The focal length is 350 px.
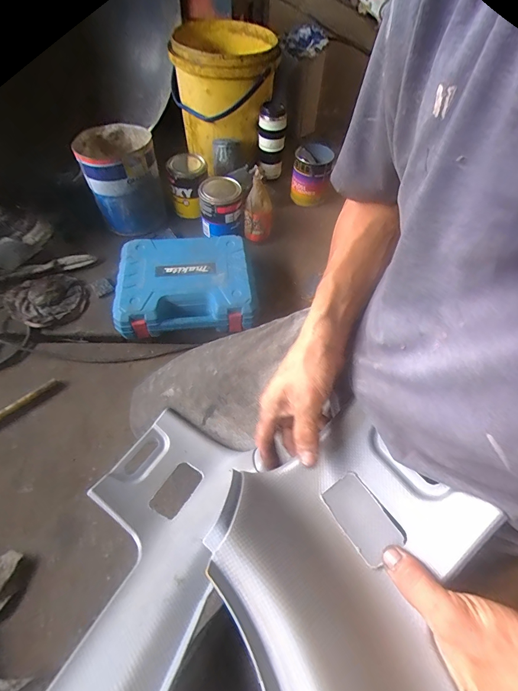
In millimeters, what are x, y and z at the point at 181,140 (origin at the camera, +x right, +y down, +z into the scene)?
(-223, -589, 1005)

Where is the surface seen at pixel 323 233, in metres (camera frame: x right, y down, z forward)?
(0.170, -0.295, 0.925)

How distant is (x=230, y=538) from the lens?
26.1 cm

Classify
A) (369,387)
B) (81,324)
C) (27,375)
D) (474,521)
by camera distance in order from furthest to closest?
(81,324)
(27,375)
(369,387)
(474,521)

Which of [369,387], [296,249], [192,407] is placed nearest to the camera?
[369,387]

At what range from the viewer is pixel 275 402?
0.331 m

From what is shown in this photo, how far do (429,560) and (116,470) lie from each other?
1.160 ft

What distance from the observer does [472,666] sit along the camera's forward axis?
0.681 feet

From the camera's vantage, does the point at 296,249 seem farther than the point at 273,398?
Yes

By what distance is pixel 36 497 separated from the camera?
1.798 feet

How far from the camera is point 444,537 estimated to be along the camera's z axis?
26.4cm

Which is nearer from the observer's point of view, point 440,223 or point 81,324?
point 440,223

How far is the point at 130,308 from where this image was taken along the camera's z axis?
26.27 inches

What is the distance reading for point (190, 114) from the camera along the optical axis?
0.963 meters

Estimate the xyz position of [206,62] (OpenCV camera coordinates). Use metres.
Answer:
(-0.121, -0.648, 0.801)

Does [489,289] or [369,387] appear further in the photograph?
[369,387]

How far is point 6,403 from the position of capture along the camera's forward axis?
0.629m

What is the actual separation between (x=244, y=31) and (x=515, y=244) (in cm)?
114.5

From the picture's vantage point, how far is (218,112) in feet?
2.940

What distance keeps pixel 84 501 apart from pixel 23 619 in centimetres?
15.0

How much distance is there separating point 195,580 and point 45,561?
34.1 centimetres

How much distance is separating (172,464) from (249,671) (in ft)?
0.776

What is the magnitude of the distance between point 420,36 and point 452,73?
42 millimetres
